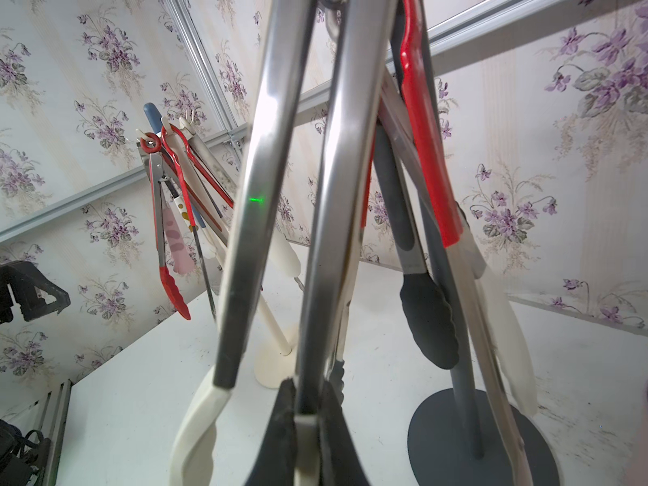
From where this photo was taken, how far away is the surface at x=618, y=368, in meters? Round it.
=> 0.34 meters from the camera.
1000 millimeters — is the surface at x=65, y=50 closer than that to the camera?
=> yes
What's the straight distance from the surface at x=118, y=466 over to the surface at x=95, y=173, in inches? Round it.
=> approx 25 inches
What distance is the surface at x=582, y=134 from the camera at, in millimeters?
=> Roughly 360 millimeters from the viewpoint.
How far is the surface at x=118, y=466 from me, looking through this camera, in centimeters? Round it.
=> Around 44 centimeters.
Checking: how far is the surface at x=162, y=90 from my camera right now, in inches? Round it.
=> Estimated at 30 inches.
